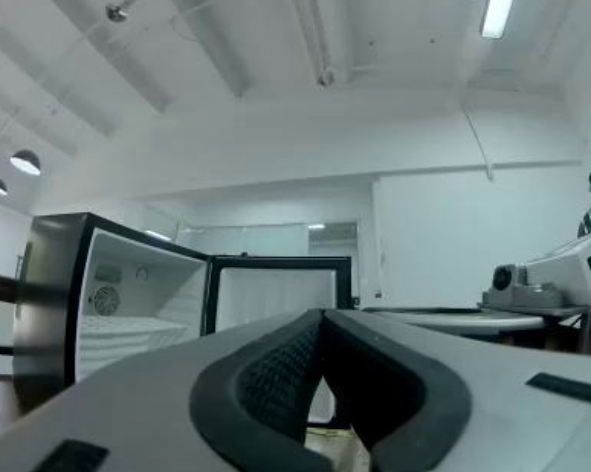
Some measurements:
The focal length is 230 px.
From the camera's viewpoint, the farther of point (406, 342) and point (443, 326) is point (443, 326).
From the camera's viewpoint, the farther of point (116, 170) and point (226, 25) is point (116, 170).
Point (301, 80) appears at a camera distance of 3.00 meters.
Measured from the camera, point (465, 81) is 2.23 meters away.
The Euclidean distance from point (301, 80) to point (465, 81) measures 2.40 meters.
